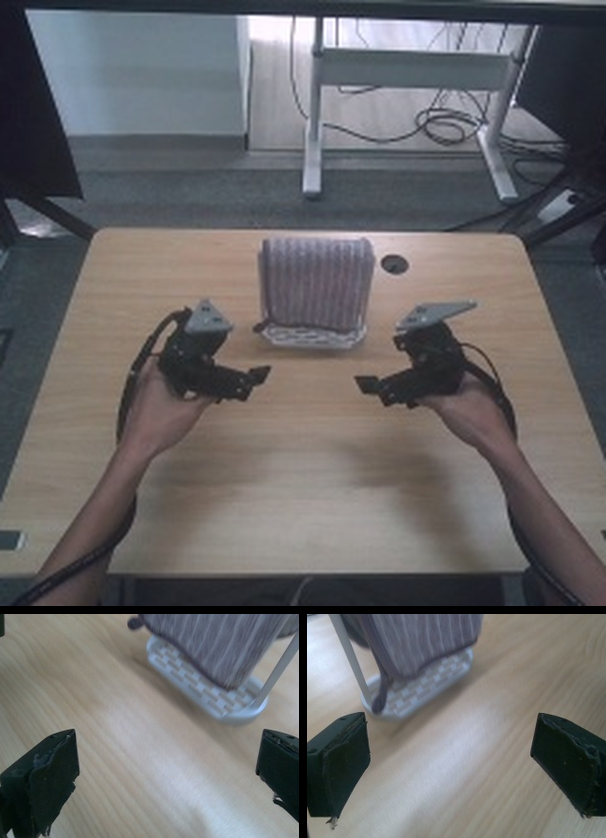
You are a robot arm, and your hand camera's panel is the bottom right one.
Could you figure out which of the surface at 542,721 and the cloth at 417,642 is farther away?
Probably the cloth at 417,642.
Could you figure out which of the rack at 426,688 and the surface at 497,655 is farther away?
Probably the surface at 497,655.
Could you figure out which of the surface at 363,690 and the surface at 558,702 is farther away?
Probably the surface at 558,702.
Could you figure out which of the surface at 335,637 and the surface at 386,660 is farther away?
Probably the surface at 335,637.
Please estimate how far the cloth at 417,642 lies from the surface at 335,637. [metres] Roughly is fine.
Around 0.20 m.
